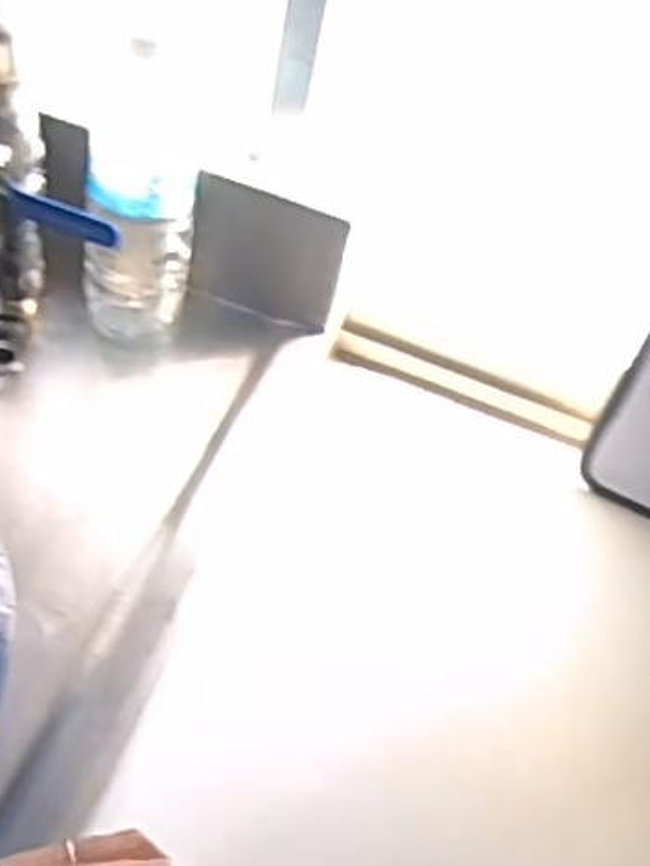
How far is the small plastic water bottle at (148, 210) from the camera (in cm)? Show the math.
Edges: (150, 39), (132, 343)
True size ≈ 18.2 cm
Size in pixels = √((150 − 132)² + (343 − 39)²) = 305 px
Focal length ≈ 1140 px
Depth = focal length × true size ÷ size in pixels = 1140 × 18.2 ÷ 305 = 68.0 cm
